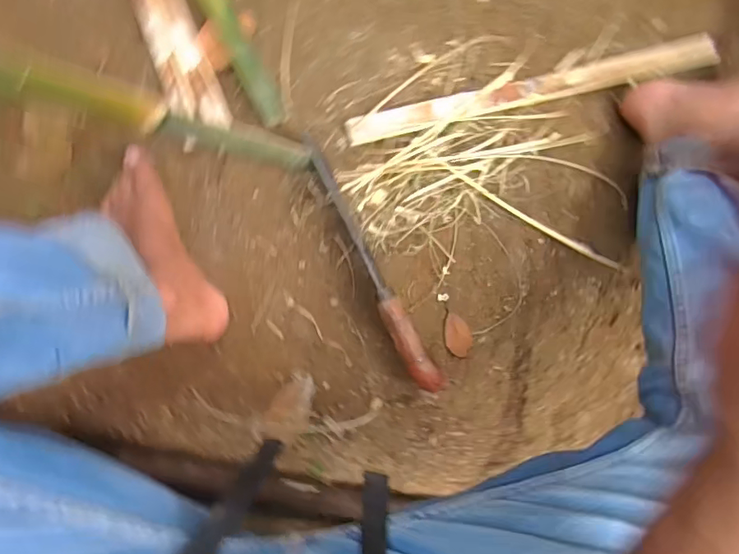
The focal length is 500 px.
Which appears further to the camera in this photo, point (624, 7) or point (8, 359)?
point (624, 7)

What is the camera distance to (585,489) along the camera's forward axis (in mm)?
391

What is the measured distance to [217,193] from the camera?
2.084 feet

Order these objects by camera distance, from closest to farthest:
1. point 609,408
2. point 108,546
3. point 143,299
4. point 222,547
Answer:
point 108,546 < point 222,547 < point 143,299 < point 609,408

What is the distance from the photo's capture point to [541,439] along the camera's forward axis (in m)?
0.630

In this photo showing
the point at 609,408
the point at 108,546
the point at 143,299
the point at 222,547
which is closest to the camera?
the point at 108,546

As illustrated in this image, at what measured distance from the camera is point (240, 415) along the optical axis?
646 millimetres

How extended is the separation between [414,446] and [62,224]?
1.511 ft

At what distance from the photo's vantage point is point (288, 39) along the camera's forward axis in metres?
0.640

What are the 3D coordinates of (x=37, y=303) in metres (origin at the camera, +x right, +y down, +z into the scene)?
(-0.258, 0.021, 0.410)

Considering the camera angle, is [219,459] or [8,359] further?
[219,459]

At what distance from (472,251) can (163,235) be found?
366 mm

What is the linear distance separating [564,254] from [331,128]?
33.6 cm

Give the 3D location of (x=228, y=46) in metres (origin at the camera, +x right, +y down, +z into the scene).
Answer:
(-0.172, -0.285, 0.635)

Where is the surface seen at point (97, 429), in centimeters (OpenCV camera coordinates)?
(-33.4, 18.8, 64.4)

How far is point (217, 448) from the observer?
64.3 cm

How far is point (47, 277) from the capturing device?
1.403 feet

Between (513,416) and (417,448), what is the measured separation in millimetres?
128

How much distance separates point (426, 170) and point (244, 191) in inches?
8.96

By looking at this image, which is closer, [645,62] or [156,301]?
[156,301]

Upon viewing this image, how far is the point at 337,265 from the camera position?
637 mm

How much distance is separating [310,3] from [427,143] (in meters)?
0.230

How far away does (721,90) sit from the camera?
59.8 centimetres
